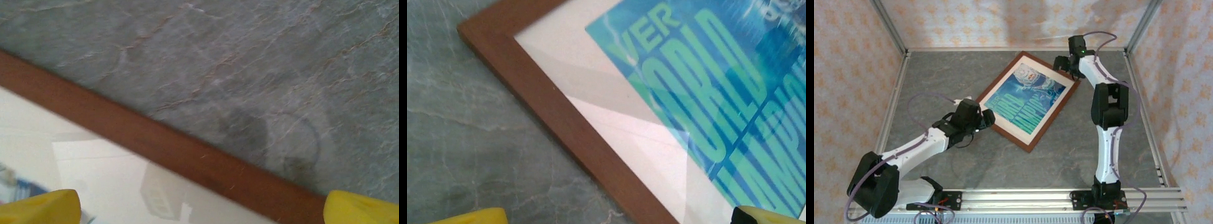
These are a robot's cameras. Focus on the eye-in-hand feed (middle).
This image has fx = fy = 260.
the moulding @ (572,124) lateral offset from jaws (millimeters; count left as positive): +31
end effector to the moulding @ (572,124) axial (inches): 3
